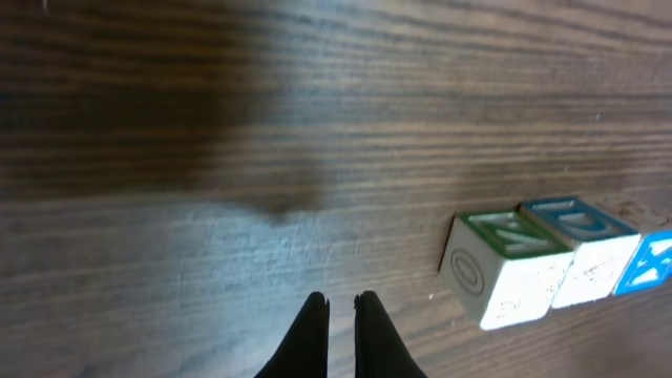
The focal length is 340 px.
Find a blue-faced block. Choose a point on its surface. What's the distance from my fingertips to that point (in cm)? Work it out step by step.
Where the fingertips would meet: at (333, 310), depth ~ 9.5 cm
Blue-faced block: at (603, 239), depth ~ 11.9 cm
Ahead = object depth - fingertip depth = 11.9 - 9.5 = 2.4 cm
Right of the fingertips ~ 9.5 cm
Down from the fingertips ~ -1.6 cm
Distance = sqrt(ahead**2 + right**2 + down**2) = sqrt(2.4**2 + 9.5**2 + (-1.6)**2) = 9.9 cm
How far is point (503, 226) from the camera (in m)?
0.127
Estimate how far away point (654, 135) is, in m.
0.147
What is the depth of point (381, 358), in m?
0.061
